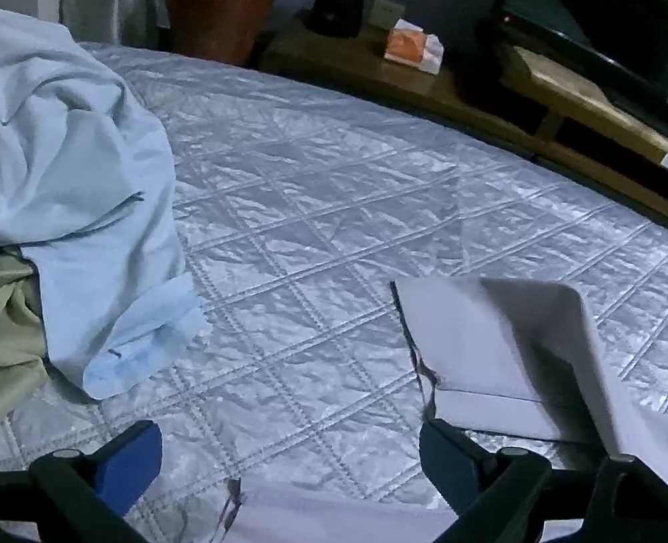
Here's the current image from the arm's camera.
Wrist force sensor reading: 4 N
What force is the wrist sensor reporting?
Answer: The wrist sensor is reporting a force of 4 N.
For this image, determine the depth of the long wooden bench seen at [592, 111].
Answer: 0.91 metres
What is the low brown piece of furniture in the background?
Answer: A wooden stand or low cabinet
Depth to the grey garment seen at [493, 338], please.
Answer: 0.36 metres
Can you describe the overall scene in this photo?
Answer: Several pieces of fabric lie on a shiny, quilted surface in what looks like a room in a home. Behind it is a low wooden unit with a few items on it, and parts of a gripper show along the bottom edge.
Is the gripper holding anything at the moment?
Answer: No, the gripper does not appear to be holding anything.
